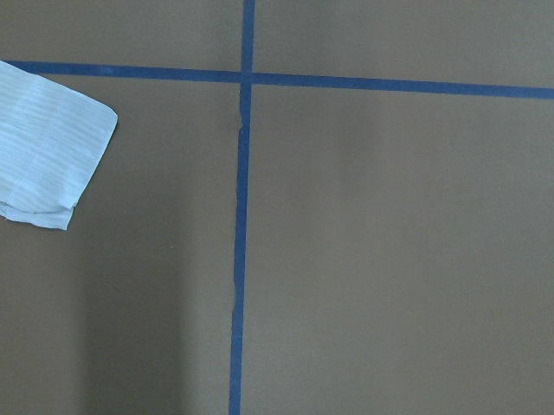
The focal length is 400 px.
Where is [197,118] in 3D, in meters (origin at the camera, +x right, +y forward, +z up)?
(-0.070, 0.347, 0.077)

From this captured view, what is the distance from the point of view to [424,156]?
35.9 cm

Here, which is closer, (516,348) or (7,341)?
(7,341)

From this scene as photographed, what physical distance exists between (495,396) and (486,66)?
0.301 meters

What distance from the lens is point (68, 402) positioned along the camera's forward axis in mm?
340

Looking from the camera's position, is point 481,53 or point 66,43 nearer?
point 66,43

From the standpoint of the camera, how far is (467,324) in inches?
14.25

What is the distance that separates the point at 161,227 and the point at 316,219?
135 mm

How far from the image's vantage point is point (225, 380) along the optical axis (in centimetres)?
34.8

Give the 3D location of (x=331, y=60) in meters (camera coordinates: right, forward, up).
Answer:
(0.048, 0.354, 0.129)

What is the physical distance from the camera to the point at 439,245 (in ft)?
1.182

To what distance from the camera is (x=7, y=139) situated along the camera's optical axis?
336mm

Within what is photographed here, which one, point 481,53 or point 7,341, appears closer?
point 7,341

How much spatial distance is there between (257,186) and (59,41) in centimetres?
20.9

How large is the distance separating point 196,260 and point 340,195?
139 mm

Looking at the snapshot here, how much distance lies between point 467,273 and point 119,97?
345 mm

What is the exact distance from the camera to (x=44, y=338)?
1.112 feet

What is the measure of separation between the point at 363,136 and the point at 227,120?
12.1 centimetres

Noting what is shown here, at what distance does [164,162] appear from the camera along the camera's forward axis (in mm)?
345

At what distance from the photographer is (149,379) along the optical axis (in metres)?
0.344

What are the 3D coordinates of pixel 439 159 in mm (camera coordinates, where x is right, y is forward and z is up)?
(145, 360, 42)
